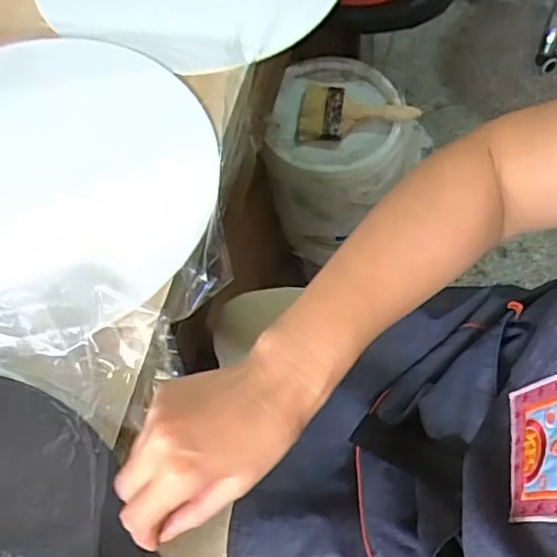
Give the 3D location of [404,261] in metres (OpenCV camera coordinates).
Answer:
(0.081, -0.009, 0.343)

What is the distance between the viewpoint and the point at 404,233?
1.138 ft

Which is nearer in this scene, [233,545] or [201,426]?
[201,426]

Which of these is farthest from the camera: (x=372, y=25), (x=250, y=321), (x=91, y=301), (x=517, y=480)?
(x=372, y=25)

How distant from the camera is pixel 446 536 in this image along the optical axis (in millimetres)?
410

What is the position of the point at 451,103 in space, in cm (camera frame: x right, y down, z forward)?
(48.2, -46.2, 154.1)

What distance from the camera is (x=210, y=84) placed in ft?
1.77

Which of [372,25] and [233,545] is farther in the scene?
[372,25]

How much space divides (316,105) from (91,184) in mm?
512

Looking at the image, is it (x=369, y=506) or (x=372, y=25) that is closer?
(x=369, y=506)

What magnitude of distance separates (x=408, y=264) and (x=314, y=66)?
2.486 ft

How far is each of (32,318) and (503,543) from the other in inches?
13.76

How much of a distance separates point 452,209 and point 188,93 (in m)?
0.29

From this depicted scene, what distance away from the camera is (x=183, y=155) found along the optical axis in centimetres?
54.2

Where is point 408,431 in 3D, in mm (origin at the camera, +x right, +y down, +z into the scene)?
(126, 147, 500)

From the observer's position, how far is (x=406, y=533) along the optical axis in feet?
1.48

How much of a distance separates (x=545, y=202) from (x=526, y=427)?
141 mm

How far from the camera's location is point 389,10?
98.3cm

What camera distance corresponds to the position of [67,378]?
39.6 centimetres

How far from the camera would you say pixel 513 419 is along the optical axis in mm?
321

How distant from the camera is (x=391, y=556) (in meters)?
0.44

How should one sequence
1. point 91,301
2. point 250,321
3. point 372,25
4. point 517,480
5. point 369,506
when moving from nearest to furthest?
1. point 517,480
2. point 91,301
3. point 369,506
4. point 250,321
5. point 372,25

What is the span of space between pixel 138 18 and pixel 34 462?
71.2 centimetres
